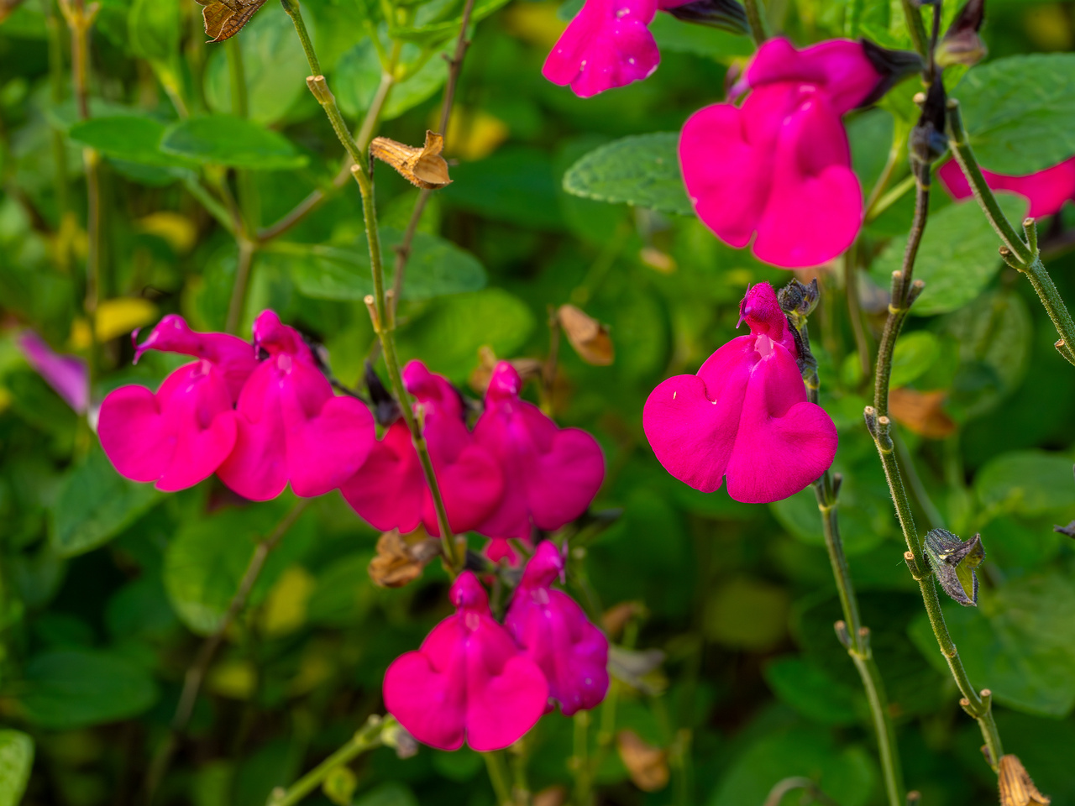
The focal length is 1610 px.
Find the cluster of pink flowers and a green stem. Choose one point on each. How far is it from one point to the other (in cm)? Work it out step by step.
Cluster of pink flowers: at (343, 444), depth: about 20.1 cm
Green stem: at (900, 492), depth: about 17.5 cm
Difference across the image: about 6.4 cm
Depth difference = 20.1 - 17.5 = 2.6 cm
Distance = sqrt(difference across the image^2 + depth difference^2) = sqrt(6.4^2 + 2.6^2) = 6.9 cm
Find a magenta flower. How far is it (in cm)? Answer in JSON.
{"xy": [783, 154], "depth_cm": 18.6}
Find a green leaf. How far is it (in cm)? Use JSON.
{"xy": [356, 276], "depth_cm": 26.1}
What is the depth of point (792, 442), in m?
0.175
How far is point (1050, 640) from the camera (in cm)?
26.7
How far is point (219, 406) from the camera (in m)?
0.209
